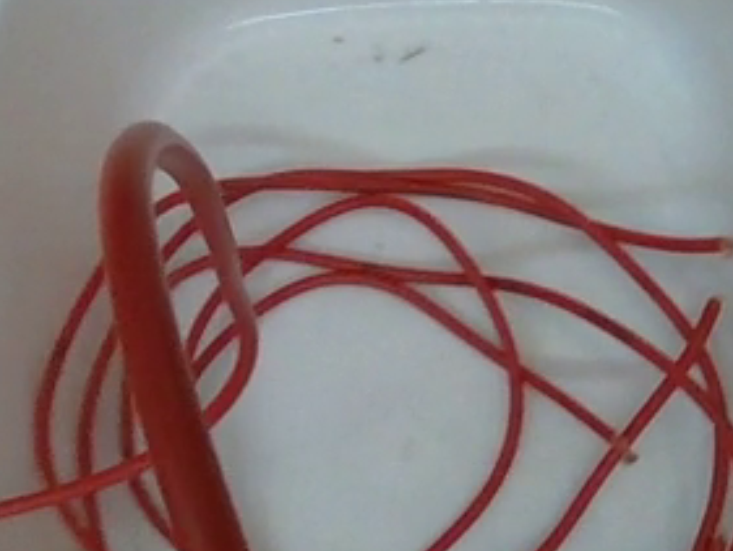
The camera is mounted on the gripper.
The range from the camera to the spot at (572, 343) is 23cm.
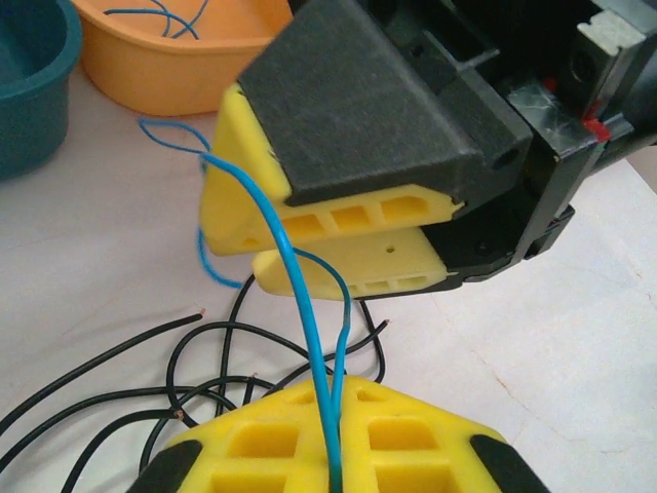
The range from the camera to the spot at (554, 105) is 8cm.
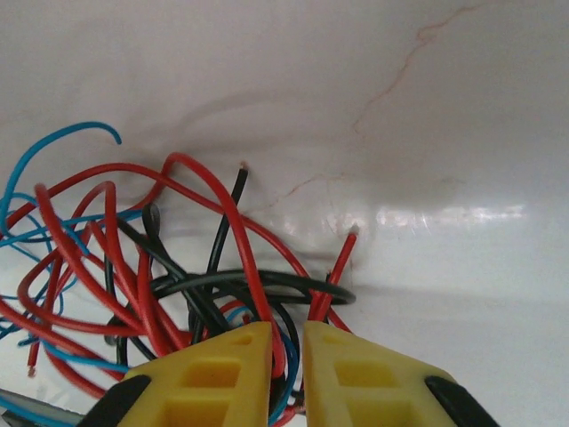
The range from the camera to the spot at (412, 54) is 9cm.
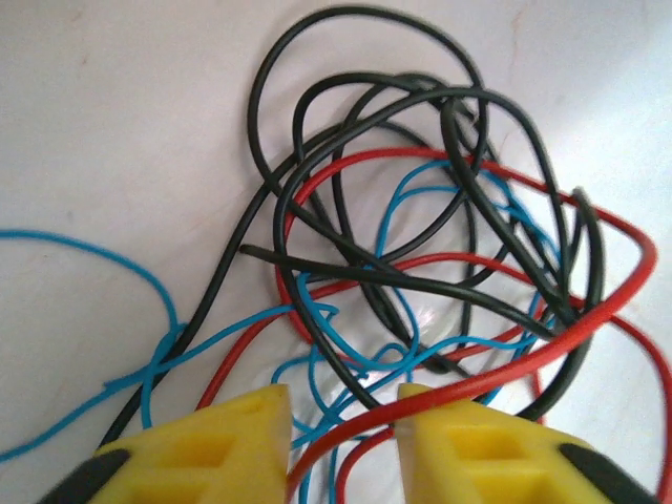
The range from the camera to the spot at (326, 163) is 14cm.
